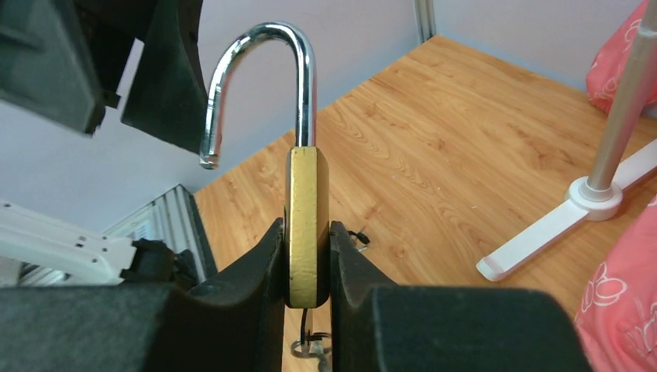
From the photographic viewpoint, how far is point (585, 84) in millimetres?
564

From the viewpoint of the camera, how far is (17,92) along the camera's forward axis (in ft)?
0.411

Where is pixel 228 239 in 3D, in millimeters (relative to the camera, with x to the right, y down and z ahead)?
(-188, 106, 644)

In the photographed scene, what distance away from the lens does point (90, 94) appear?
0.115 meters

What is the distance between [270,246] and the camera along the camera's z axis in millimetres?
108

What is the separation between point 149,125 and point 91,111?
7.2 cm

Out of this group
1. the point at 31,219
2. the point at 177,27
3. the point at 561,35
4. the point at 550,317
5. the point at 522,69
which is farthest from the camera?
the point at 522,69

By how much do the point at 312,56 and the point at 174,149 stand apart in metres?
0.706

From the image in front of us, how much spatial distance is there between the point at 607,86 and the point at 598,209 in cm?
17.4

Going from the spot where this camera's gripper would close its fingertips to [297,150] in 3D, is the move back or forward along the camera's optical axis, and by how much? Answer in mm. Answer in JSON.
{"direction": "back", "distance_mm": 39}

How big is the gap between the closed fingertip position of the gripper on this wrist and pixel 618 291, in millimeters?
305

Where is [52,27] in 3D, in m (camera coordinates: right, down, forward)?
(-0.100, -0.057, 0.121)

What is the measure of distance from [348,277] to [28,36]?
0.477 feet

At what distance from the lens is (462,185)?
541 millimetres

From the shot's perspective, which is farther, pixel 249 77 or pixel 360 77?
pixel 360 77

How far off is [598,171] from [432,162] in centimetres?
23.8

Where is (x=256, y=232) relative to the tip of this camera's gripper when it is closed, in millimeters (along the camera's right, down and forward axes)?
(-123, 73, 481)

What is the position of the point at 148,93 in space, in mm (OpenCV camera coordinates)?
(-99, -51, 186)

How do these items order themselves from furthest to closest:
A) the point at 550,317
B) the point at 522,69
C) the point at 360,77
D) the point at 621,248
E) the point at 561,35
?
the point at 360,77, the point at 522,69, the point at 561,35, the point at 621,248, the point at 550,317

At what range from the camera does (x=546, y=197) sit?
481 millimetres

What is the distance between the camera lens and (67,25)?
0.396ft

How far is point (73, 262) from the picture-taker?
1.390 ft

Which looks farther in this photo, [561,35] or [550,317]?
[561,35]

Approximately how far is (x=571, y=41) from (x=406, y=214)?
1.297ft

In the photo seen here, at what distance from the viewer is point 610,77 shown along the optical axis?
0.452 m

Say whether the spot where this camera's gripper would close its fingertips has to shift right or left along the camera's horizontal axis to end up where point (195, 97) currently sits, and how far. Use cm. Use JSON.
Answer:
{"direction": "left", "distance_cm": 6.2}

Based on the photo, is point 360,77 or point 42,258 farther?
point 360,77
